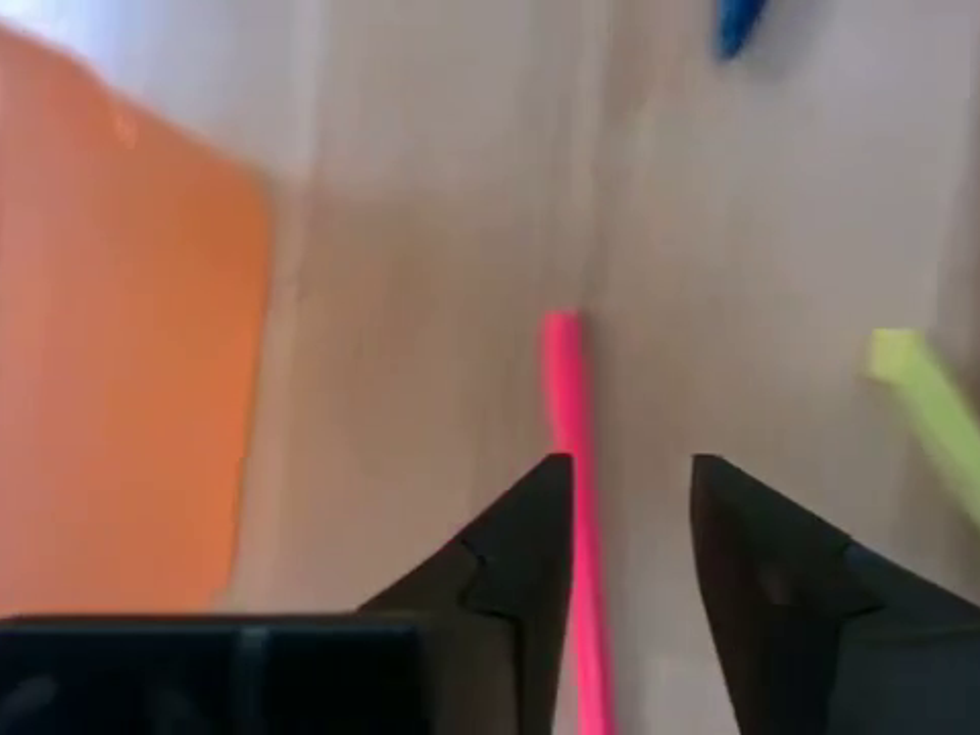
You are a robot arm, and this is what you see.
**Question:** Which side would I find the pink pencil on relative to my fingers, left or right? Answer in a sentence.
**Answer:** Horizontally, the pink pencil is offset from the gripper to the left.

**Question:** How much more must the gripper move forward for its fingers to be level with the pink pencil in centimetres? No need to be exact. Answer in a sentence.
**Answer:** Projected onto the approach axis, the distance from the fingertips to the pink pencil comes to 4 cm.

